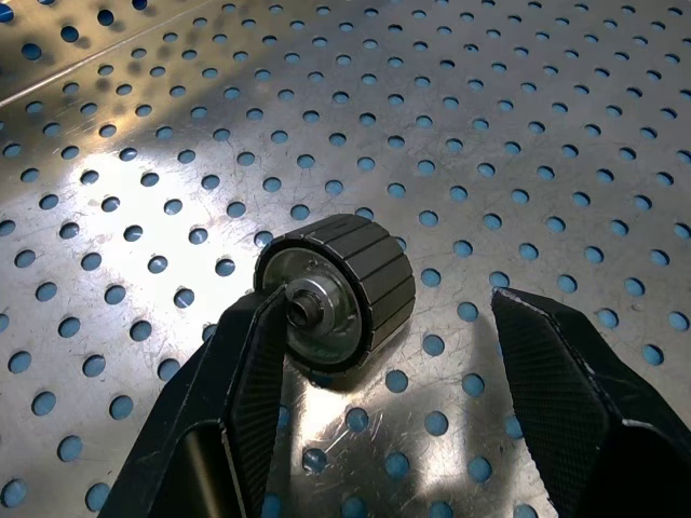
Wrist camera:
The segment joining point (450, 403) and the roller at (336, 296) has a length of 0.046 meters.
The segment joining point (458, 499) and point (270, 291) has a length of 0.069 meters.
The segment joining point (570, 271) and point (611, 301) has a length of 0.015 meters.
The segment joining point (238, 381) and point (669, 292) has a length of 0.138 meters.
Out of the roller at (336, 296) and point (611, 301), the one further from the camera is point (611, 301).
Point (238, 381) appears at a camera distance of 0.067 meters.
